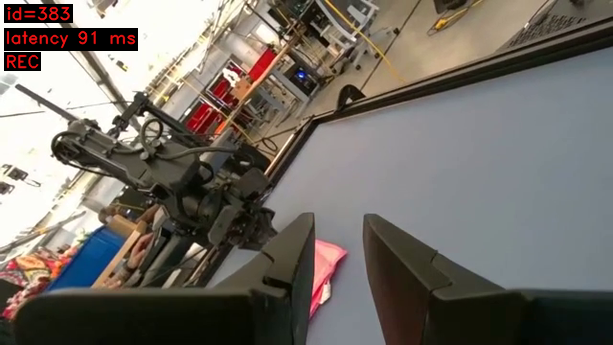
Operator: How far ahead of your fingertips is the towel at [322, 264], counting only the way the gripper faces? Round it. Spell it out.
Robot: twenty-one centimetres
